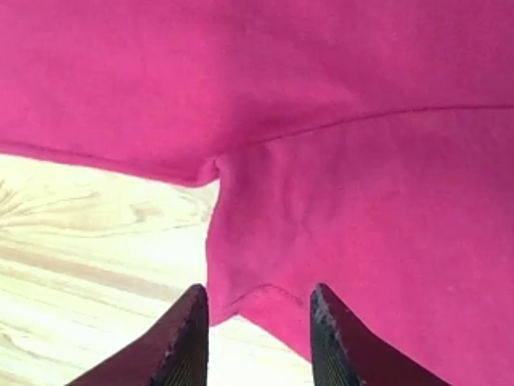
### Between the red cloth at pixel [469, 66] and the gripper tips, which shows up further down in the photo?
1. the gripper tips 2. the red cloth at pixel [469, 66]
1. the gripper tips

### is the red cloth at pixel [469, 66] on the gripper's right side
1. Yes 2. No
1. Yes

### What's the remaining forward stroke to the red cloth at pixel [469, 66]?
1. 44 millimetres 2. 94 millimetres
1. 44 millimetres

